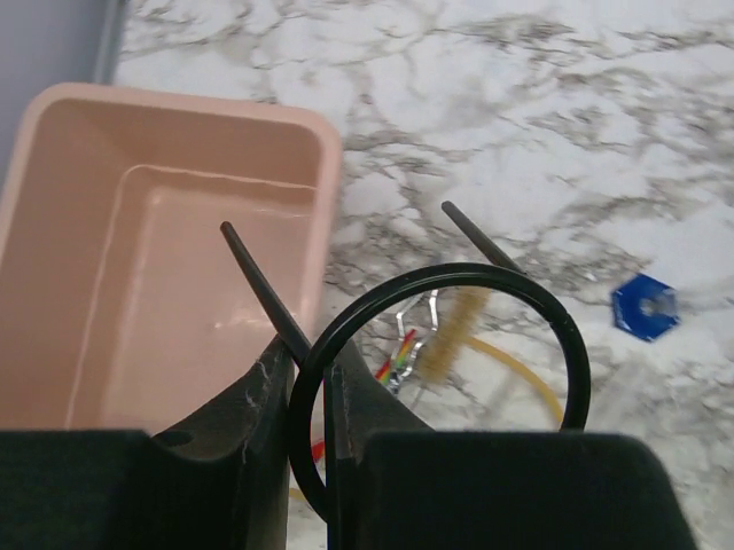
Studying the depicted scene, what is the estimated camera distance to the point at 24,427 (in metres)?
0.334

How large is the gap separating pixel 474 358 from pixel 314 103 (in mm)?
275

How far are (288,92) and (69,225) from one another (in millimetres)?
230

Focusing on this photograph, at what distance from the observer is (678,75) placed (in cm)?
46.5

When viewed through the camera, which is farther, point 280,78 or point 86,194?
point 280,78

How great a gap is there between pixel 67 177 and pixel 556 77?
425 millimetres

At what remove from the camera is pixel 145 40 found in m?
0.483

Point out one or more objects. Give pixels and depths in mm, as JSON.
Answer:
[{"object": "pink rectangular plastic tub", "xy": [192, 103], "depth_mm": 311}]

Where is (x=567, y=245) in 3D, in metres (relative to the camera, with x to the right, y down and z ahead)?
(0.173, -0.025, 0.441)

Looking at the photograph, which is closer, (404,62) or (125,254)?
(125,254)

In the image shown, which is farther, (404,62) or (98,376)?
(404,62)

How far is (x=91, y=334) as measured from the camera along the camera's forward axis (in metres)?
0.408

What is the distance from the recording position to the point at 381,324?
0.433 m

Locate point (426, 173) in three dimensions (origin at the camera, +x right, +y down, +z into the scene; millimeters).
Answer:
(53, -92, 454)

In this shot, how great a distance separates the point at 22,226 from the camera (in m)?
0.315

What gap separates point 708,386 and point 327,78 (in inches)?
16.80

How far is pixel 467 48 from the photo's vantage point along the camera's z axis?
474mm

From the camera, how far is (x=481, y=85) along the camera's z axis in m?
0.467
